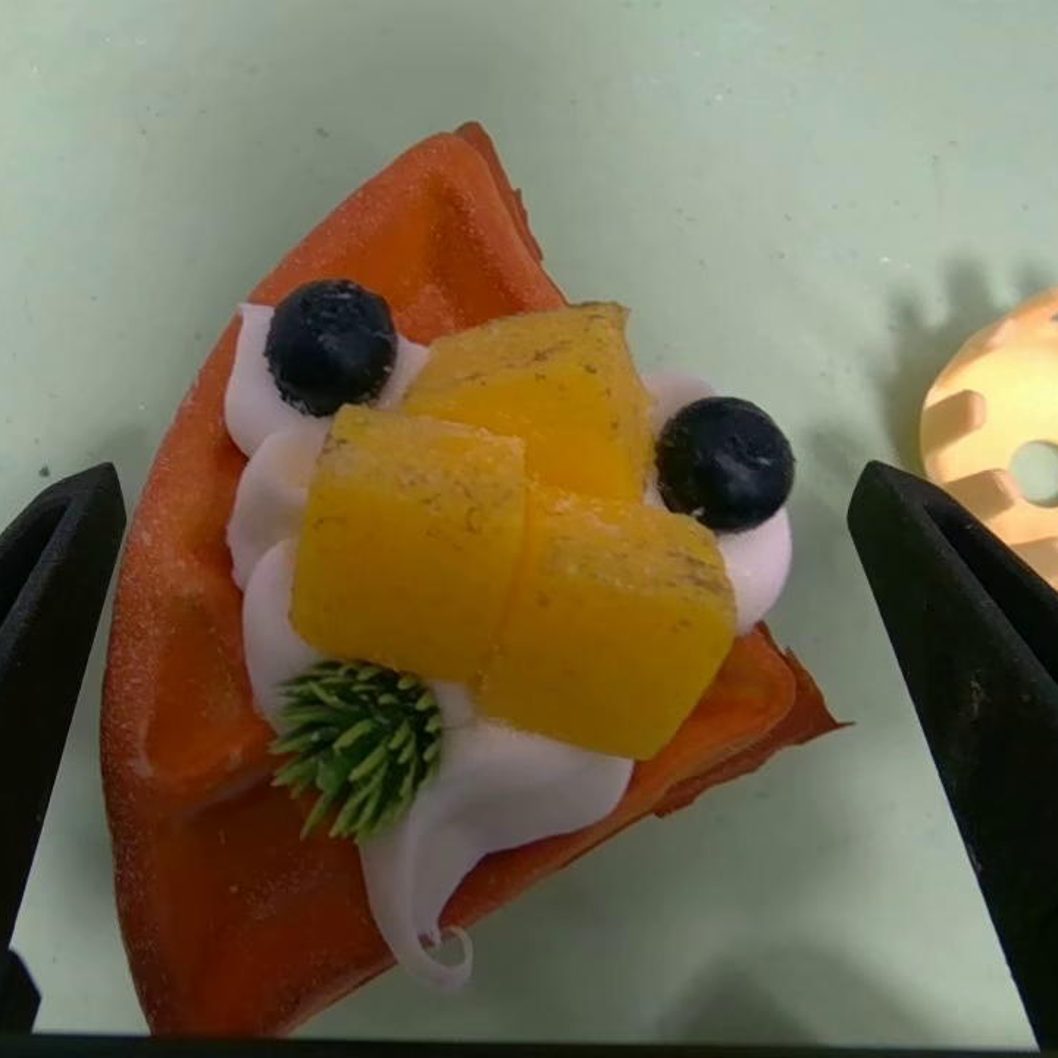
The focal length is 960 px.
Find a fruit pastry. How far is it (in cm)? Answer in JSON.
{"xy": [448, 666], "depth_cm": 8.4}
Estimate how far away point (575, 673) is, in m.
0.081
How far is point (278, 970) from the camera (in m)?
0.099
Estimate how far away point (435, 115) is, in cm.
14.2
